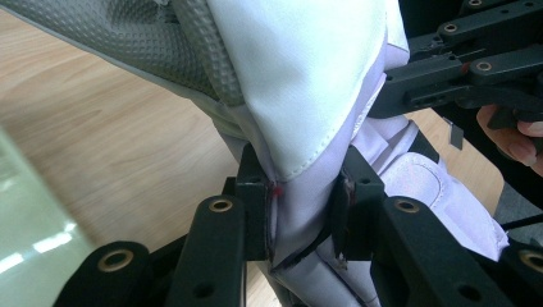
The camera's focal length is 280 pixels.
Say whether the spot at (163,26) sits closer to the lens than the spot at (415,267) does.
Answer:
No
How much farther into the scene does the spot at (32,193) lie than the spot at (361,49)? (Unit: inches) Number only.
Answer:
5.9
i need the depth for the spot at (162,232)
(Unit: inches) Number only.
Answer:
9.5
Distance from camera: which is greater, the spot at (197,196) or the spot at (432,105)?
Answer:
spot at (197,196)
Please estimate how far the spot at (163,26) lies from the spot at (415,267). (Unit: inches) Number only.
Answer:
3.3
